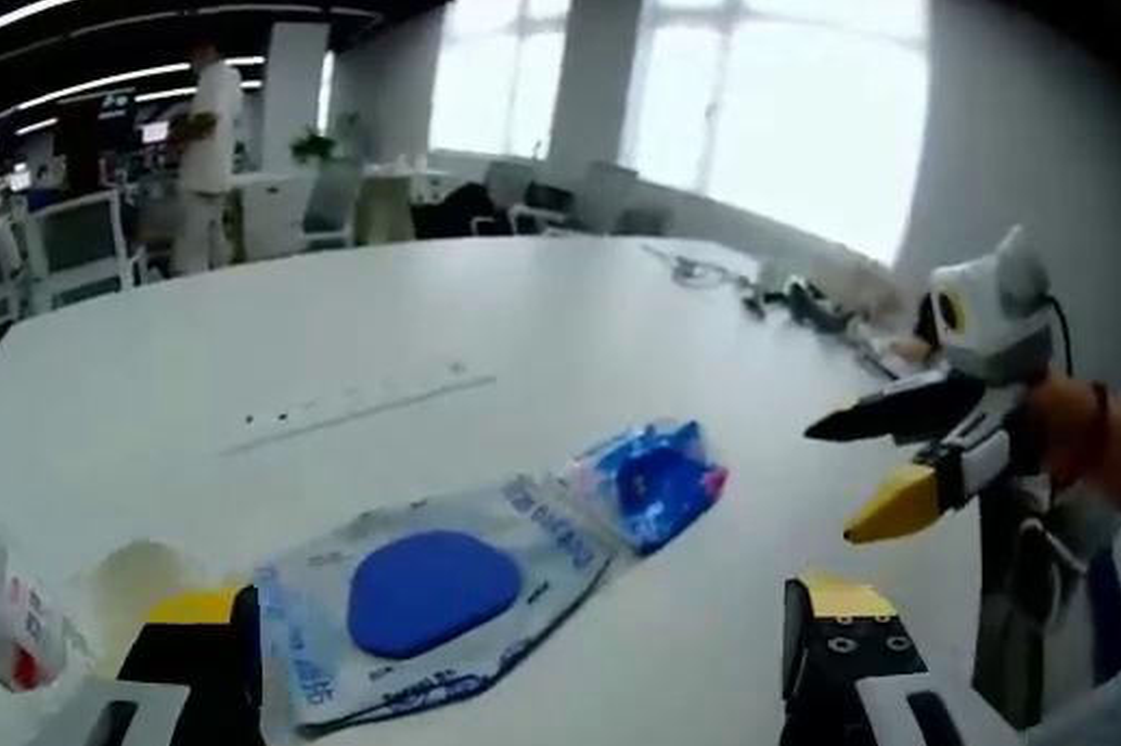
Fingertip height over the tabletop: 13.5 centimeters
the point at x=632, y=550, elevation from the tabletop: 0.0 centimeters
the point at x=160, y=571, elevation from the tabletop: 7.8 centimeters
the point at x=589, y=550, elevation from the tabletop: 1.9 centimeters
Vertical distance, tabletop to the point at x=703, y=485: 1.5 centimeters
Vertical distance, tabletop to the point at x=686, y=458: 1.9 centimeters
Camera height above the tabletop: 24.2 centimeters
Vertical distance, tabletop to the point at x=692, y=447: 2.7 centimeters
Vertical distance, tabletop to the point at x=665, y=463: 2.1 centimeters
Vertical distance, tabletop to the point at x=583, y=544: 2.0 centimeters
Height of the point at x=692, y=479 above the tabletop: 1.6 centimeters
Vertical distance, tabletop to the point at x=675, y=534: 0.0 centimeters
